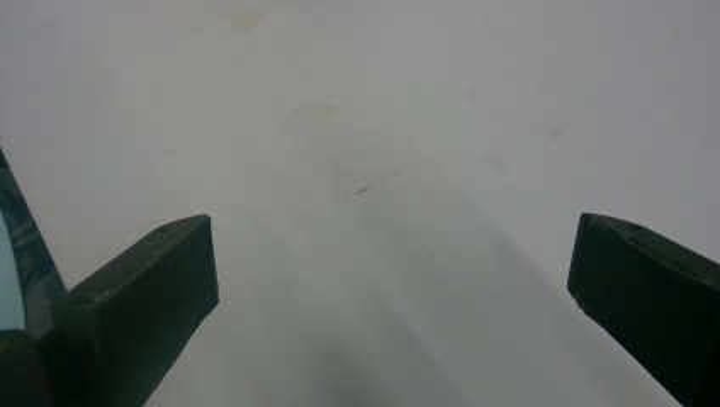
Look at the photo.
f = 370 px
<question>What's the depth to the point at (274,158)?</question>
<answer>18.3 cm</answer>
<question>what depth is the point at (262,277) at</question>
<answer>15.6 cm</answer>
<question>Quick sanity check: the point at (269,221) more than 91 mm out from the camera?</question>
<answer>yes</answer>
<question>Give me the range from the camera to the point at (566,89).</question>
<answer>22.1 cm</answer>
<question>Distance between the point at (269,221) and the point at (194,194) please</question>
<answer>3.8 cm</answer>
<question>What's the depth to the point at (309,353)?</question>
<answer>14.4 cm</answer>
